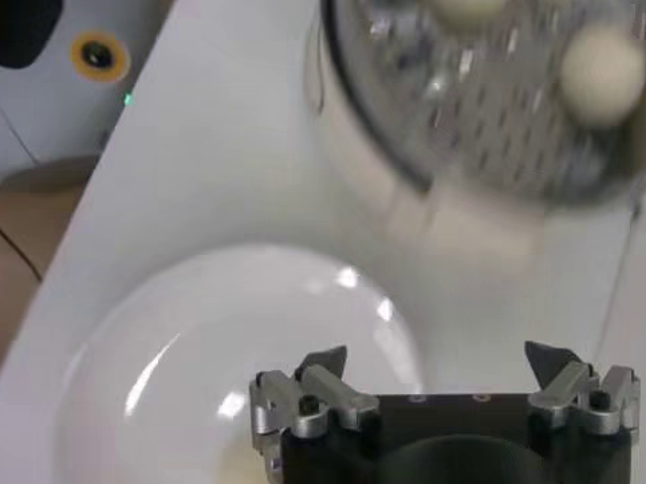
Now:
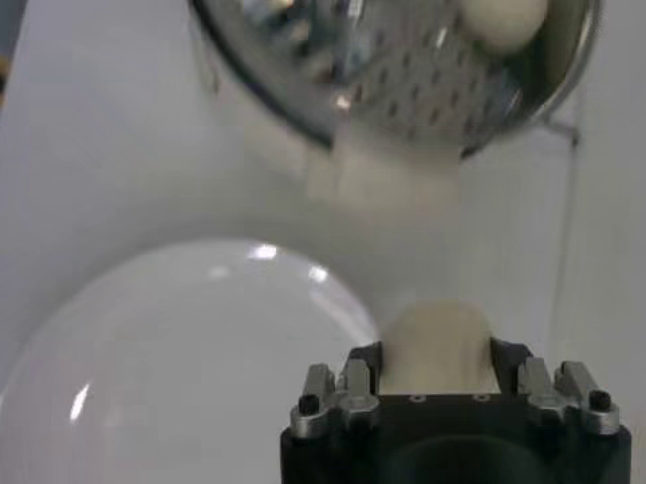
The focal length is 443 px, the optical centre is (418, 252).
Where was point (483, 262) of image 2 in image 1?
[527, 315]
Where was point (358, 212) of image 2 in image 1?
[420, 245]
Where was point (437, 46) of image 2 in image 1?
[533, 110]
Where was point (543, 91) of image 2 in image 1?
[627, 171]
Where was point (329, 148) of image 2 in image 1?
[424, 188]
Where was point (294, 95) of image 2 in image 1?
[402, 136]
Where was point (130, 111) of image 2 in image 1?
[239, 116]
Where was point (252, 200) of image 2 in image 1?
[327, 215]
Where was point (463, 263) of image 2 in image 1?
[507, 312]
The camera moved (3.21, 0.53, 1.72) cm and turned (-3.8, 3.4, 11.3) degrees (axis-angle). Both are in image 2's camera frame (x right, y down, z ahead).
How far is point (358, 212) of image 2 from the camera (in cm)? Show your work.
Match in image 1: (420, 245)
Lens distortion: small
With the camera's turn undone = (420, 245) rotated by (3.8, -3.4, -11.3) degrees = (389, 218)
Parallax in x = 389 - 358 = 31 px
Pixels from centre = 389 - 418 = -29 px
Depth = (focal length * move right - pixels from centre * move ahead) / parallax = (443 * 3.21 - (-29) * 1.72) / 31 = (1422.03 - (-49.88)) / 31 = 1471.91 / 31 = 47.5 cm
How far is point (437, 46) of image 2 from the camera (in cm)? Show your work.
Match in image 1: (533, 110)
Lens distortion: small
With the camera's turn undone = (533, 110) rotated by (3.8, -3.4, -11.3) degrees = (475, 61)
Parallax in x = 475 - 437 = 38 px
Pixels from centre = 475 - 418 = 57 px
Depth = (focal length * move right - pixels from centre * move ahead) / parallax = (443 * 3.21 - 57 * 1.72) / 38 = (1422.03 - 98.04) / 38 = 1323.99 / 38 = 34.8 cm
